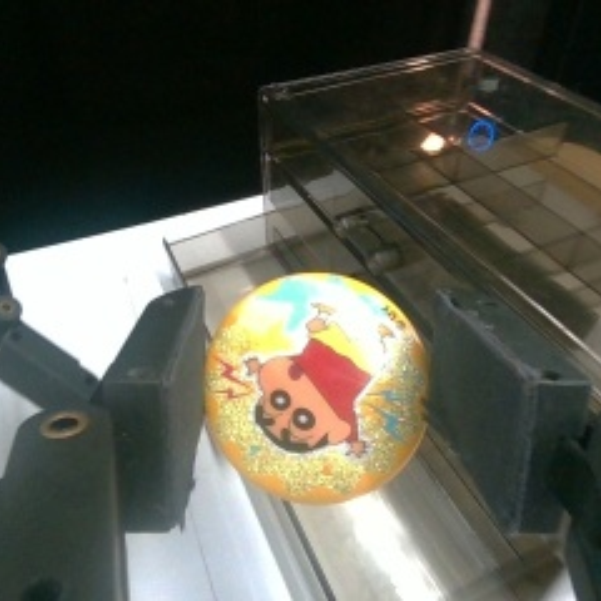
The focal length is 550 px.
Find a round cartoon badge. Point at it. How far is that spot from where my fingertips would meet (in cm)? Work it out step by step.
Where the fingertips would meet: pixel (315, 331), depth: about 11.2 cm
Round cartoon badge: pixel (314, 356), depth: about 8.5 cm
Ahead = object depth - fingertip depth = 8.5 - 11.2 = -2.7 cm
Right of the fingertips: about -0.2 cm
Down from the fingertips: about 0.2 cm
Distance = sqrt(ahead^2 + right^2 + down^2) = sqrt((-2.7)^2 + (-0.2)^2 + 0.2^2) = 2.7 cm
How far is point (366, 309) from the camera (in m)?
0.087
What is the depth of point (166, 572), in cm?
20.3
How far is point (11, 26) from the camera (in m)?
0.665
